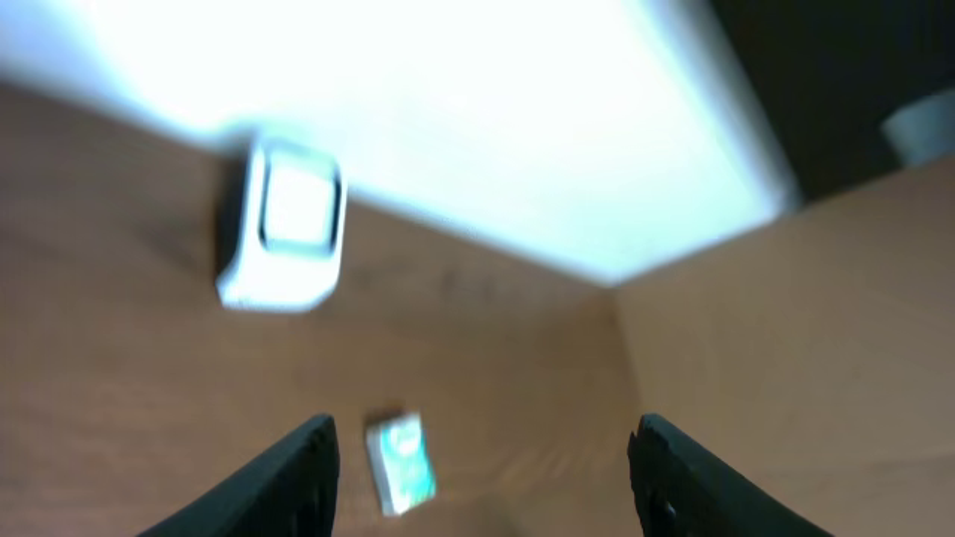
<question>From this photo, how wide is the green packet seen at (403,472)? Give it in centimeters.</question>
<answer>Around 5.2 centimeters across.</answer>
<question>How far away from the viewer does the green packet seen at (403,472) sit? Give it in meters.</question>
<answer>Around 0.449 meters.</answer>
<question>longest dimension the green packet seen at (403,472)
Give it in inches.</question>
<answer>I make the green packet seen at (403,472) about 3.1 inches.</answer>
